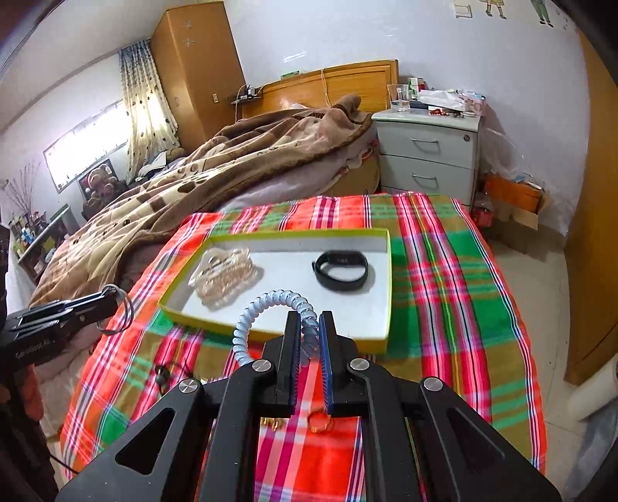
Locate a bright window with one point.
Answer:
(89, 142)

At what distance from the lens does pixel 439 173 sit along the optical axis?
0.72 m

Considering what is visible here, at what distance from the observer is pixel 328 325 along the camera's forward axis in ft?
0.35

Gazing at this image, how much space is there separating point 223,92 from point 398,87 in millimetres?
1635

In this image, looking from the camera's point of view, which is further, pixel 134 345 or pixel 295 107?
pixel 295 107

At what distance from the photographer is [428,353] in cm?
18.4

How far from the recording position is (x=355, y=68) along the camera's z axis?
970 millimetres

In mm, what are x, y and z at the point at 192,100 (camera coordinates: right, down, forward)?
(-955, -1321, 1482)

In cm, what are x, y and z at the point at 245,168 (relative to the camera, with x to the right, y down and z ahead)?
(-18.6, -27.2, 65.9)

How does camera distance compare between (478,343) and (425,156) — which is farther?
(425,156)

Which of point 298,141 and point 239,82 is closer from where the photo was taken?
point 298,141

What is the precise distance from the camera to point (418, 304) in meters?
0.23

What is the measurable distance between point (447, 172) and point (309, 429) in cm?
85.9

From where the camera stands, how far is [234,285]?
30.4cm

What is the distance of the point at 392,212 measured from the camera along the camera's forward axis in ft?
1.17

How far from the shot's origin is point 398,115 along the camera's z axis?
0.70 m

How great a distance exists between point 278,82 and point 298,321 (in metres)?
1.85

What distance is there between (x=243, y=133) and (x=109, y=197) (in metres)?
1.38
